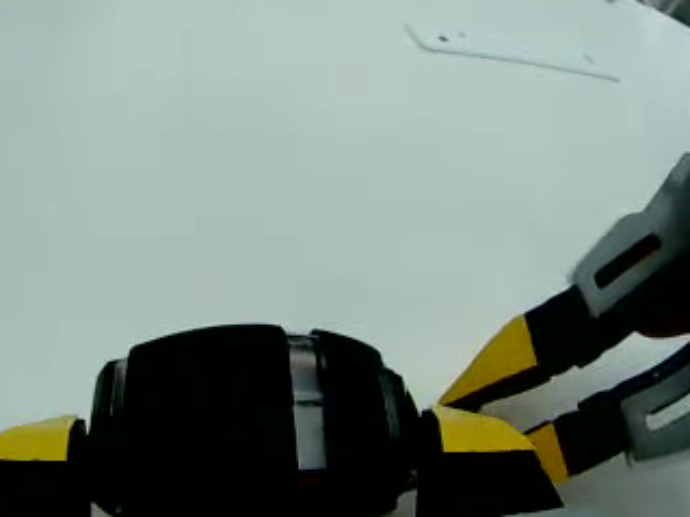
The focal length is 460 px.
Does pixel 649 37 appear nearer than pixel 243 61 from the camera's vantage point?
No

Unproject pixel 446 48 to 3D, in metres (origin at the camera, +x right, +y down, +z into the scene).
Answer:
(0.103, -0.195, 0.399)

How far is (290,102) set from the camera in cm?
29.2

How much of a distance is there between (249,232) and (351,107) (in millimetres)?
133

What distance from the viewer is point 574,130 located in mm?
354

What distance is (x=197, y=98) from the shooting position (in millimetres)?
275

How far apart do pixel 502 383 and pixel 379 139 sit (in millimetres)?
178

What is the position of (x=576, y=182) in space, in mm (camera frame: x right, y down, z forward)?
(172, -49, 305)

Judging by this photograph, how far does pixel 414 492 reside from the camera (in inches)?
6.26

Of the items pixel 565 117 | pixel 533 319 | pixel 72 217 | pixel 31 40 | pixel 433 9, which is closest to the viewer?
pixel 533 319

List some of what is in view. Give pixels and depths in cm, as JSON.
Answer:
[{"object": "black tape measure case", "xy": [249, 440], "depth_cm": 8.0}]

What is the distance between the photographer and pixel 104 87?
0.266m

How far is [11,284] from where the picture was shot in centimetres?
16.9

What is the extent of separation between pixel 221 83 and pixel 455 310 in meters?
0.213

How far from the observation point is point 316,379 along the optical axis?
9.1 cm

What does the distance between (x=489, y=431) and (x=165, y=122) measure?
24.5 centimetres

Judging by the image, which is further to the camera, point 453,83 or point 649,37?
point 649,37

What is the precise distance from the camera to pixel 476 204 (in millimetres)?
266
